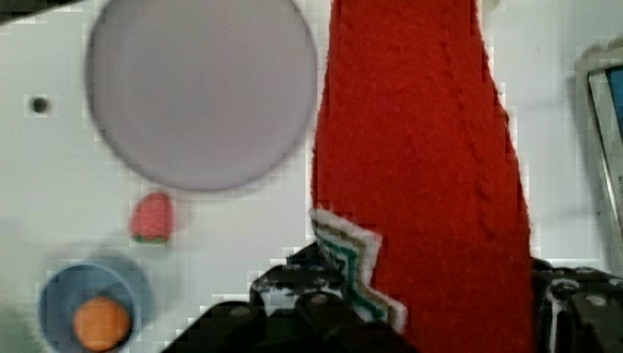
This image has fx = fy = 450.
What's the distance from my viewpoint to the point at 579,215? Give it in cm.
48.8 centimeters

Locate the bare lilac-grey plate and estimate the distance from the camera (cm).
199,94, 47.0 centimeters

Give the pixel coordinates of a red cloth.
419,169

